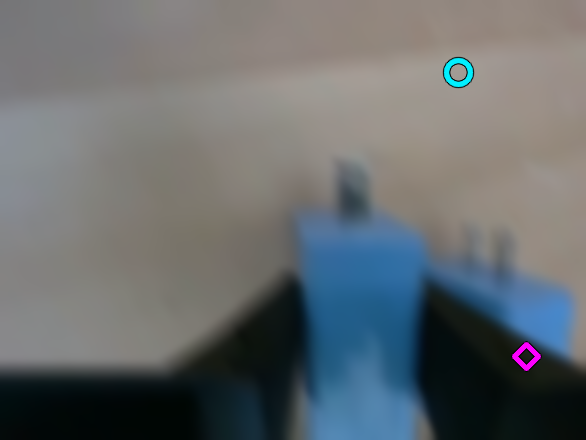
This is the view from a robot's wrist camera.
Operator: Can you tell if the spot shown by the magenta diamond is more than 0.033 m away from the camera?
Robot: yes
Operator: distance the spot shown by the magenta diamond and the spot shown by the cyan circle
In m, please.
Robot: 0.111 m
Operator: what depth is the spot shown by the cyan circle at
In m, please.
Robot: 0.140 m
